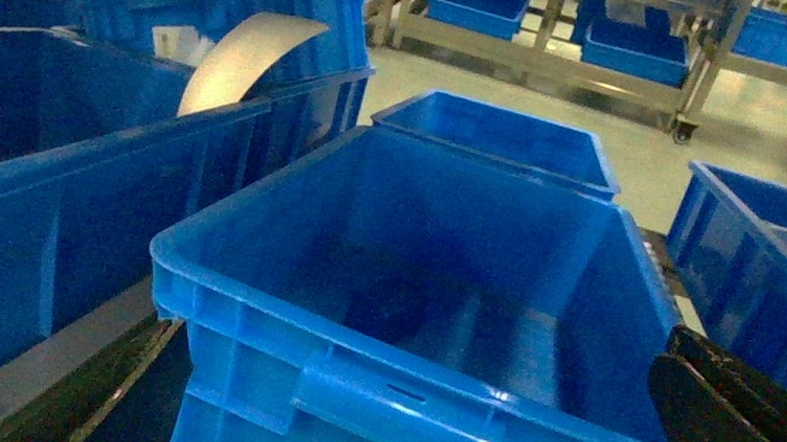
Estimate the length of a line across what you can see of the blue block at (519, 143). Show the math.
True size ≈ 32.1 cm
Edges: (390, 107), (612, 169)
Size in the image = sqrt((612 - 390)^2 + (169 - 107)^2) = 230 px
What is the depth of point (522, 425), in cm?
26.3
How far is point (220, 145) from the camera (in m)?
0.616
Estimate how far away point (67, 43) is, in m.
0.744
